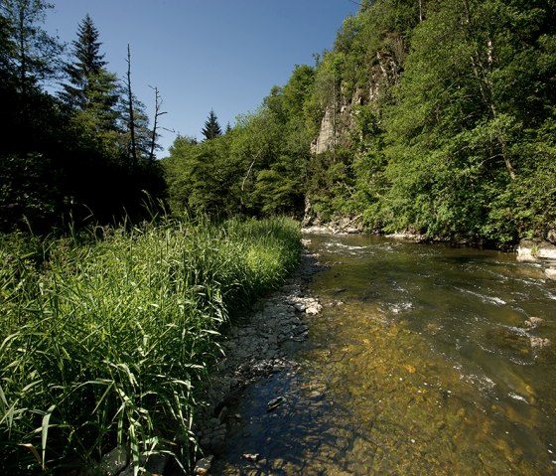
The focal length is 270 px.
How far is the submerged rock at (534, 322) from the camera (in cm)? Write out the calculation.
Endpoints: (526, 327), (539, 317)
Real size ≈ 31.0 cm
Apparent size = √((539 − 526)² + (327 − 317)²) = 16 px
Depth = focal length × real size / apparent size = 270 × 31.0 / 16 = 523.1 cm
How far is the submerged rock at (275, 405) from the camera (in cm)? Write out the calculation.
Endpoints: (266, 409), (284, 398)
Real size ≈ 24.2 cm
Apparent size = √((284 − 266)² + (409 − 398)²) = 21 px
Depth = focal length × real size / apparent size = 270 × 24.2 / 21 = 311.1 cm
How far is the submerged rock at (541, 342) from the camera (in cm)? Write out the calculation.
Endpoints: (529, 341), (550, 343)
Real size ≈ 33.4 cm
Apparent size = √((550 − 529)² + (343 − 341)²) = 21 px
Depth = focal length × real size / apparent size = 270 × 33.4 / 21 = 429.4 cm
